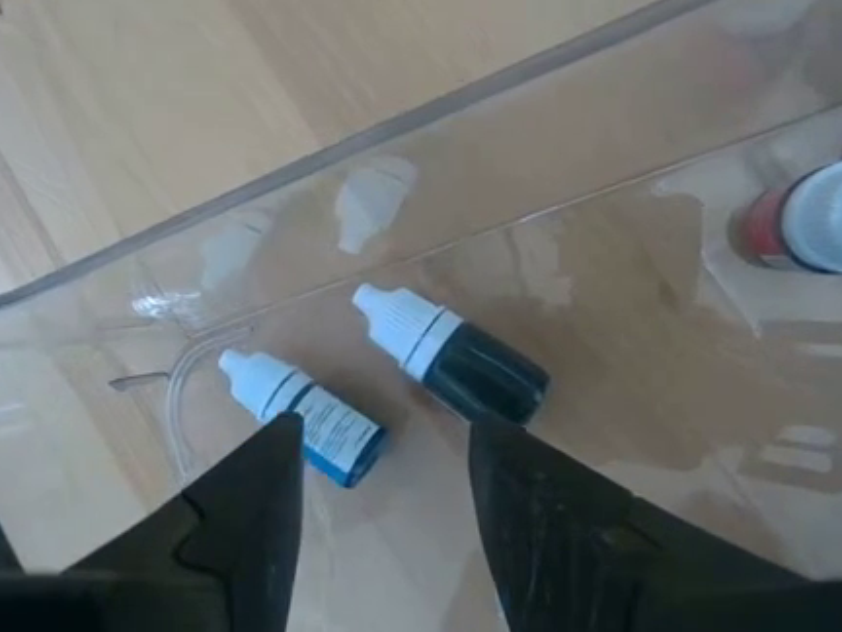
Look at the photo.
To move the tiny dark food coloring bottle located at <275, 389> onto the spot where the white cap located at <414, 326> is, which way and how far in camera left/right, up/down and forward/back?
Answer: 1.3 inches right, 0.6 inches up and 0.6 inches back
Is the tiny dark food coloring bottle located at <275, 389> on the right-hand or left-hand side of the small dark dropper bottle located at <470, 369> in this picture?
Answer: Left
